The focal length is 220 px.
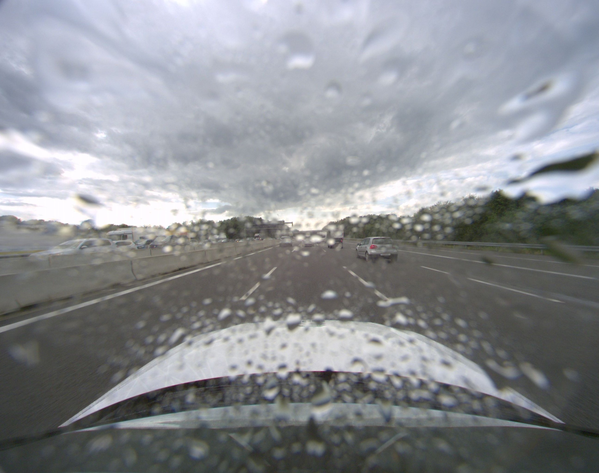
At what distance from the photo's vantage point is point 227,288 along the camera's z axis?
6.72 meters

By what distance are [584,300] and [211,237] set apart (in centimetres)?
5461

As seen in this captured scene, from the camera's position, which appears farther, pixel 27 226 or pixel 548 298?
pixel 27 226

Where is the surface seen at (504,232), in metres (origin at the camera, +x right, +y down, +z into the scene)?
(27.53, -0.31, 30.70)

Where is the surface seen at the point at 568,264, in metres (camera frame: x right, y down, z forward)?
(12.62, 1.38, 10.67)

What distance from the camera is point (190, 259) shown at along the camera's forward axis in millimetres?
12465

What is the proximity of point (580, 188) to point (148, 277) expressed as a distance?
51607mm

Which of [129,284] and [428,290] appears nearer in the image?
[428,290]

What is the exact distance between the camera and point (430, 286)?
21.4 feet

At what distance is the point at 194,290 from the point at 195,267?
19.6ft

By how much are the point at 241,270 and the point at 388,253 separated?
24.2ft

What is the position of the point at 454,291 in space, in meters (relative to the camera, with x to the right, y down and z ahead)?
(4.01, 1.48, 5.96)

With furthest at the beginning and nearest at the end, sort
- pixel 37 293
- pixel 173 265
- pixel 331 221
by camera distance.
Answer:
1. pixel 331 221
2. pixel 173 265
3. pixel 37 293

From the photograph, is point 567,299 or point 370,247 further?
point 370,247

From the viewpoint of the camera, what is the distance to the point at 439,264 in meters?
11.4

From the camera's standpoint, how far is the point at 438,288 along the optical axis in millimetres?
6241

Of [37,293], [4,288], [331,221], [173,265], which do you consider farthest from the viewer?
[331,221]

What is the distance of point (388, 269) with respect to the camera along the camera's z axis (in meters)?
9.93

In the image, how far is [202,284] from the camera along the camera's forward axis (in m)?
7.42

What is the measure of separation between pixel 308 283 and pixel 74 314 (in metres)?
5.69

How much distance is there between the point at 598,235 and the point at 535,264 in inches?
747

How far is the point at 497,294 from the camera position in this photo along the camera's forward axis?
18.5ft

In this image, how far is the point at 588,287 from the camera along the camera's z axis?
6.15 metres
